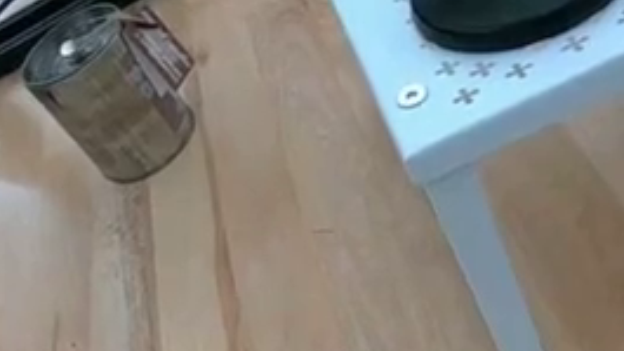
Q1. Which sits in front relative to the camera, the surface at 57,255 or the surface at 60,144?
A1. the surface at 57,255

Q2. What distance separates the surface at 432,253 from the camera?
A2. 37.0 cm

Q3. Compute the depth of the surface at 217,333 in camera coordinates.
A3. 39.0 cm

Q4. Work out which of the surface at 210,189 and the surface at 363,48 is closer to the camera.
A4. the surface at 363,48

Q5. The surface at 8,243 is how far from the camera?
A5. 53.2 cm

